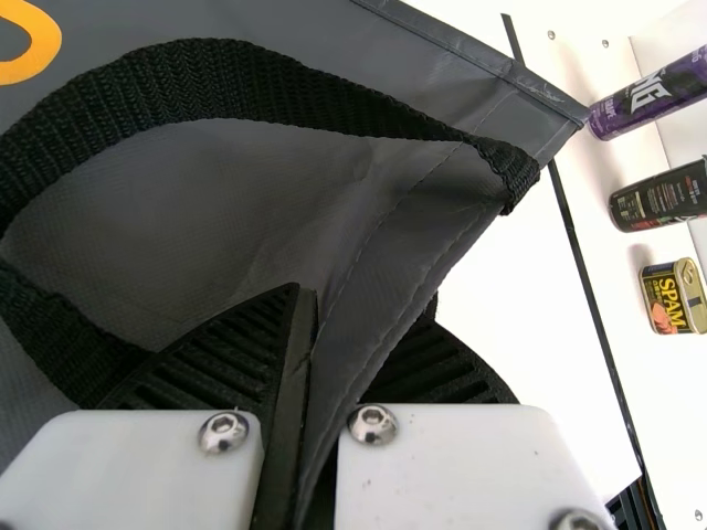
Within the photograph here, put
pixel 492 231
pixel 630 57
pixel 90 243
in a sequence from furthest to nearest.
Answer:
pixel 630 57
pixel 492 231
pixel 90 243

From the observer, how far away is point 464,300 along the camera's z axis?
435 mm

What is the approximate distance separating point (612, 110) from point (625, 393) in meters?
0.370

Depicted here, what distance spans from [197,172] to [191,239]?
0.116 feet

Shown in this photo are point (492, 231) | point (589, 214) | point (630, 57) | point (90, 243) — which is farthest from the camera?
point (630, 57)

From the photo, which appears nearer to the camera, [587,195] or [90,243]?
[90,243]

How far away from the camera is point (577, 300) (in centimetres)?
51.8

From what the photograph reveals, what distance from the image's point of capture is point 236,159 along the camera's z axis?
0.232 m

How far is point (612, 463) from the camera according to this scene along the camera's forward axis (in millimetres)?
490

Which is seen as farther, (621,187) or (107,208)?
(621,187)

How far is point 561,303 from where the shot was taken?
1.653 feet

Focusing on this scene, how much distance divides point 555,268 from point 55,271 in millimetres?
490

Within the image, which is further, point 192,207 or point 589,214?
point 589,214

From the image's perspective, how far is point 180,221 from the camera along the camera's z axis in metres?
0.217

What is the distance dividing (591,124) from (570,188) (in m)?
0.122

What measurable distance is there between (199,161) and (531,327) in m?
0.392

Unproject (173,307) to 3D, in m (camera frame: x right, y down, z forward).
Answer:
(-0.087, 0.024, 0.208)

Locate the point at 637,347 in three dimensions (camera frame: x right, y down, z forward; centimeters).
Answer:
(37.3, 11.7, 56.0)

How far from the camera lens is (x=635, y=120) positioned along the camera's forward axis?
56.6 centimetres

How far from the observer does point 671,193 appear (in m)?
0.519

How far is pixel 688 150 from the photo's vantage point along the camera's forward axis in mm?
676

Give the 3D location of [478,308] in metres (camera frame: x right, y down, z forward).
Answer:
(0.129, 0.052, 0.442)

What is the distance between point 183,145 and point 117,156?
3.2cm
